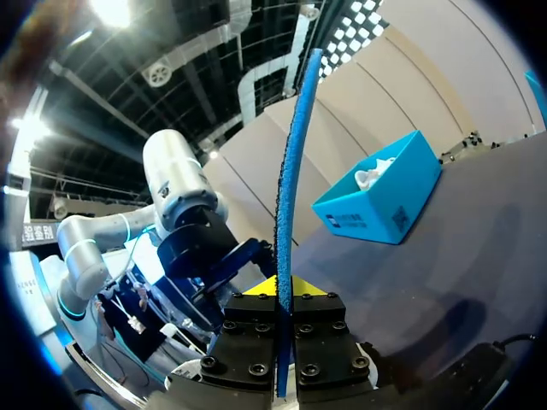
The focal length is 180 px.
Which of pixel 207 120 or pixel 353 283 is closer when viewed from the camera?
pixel 353 283

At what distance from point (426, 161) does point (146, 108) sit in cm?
496.3

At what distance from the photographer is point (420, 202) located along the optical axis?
0.34 metres

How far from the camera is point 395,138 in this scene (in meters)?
1.85

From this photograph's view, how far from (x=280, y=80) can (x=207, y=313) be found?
20.637 feet

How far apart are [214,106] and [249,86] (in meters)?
1.17

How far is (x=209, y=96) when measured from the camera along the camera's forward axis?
386.9 centimetres

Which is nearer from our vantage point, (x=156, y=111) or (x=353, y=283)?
(x=353, y=283)

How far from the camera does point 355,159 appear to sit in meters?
1.98

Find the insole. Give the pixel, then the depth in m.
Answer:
(296,171), 0.083 m

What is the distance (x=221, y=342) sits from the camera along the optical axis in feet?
0.18

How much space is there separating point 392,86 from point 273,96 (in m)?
4.76

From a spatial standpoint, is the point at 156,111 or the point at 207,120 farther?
the point at 207,120

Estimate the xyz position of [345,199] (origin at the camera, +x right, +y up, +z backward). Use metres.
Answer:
(0.138, 0.025, -0.400)

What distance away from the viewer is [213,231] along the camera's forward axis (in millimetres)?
187

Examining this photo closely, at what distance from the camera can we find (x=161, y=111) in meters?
3.20

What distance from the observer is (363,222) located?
15.77 inches

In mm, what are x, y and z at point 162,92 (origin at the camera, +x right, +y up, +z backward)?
(-2863, 2737, -2768)
